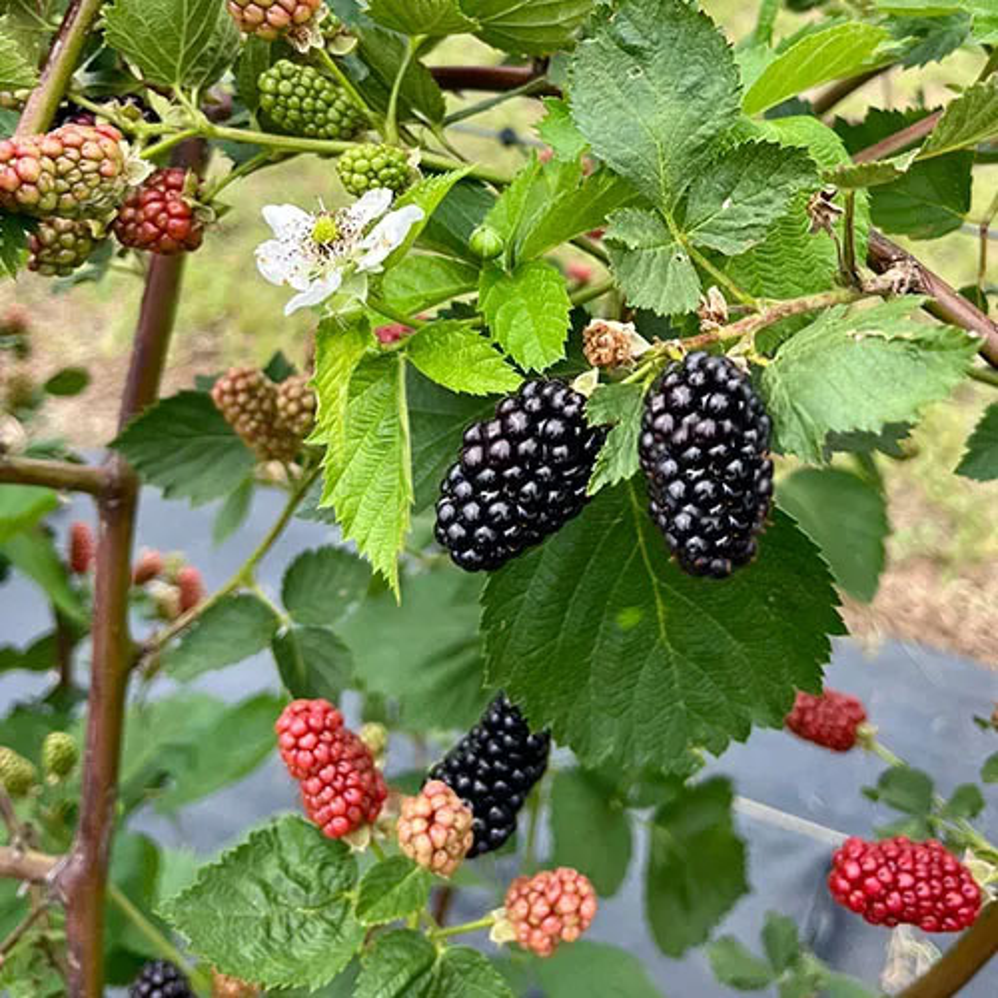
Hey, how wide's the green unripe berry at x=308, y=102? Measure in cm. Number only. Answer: 1.2
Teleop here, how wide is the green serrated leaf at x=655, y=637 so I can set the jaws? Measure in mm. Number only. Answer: 64
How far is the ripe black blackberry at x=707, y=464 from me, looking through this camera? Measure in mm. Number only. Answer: 275
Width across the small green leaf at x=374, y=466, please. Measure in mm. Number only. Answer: 13
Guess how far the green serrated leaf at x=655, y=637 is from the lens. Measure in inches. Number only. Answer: 13.9
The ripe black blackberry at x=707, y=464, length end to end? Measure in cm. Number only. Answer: 3.2
